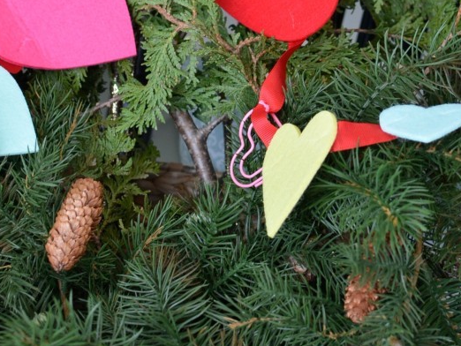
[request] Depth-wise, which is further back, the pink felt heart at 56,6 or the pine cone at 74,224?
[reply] pink felt heart
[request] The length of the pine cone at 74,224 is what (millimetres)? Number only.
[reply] 60
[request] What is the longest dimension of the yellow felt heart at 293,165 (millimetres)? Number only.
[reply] 77
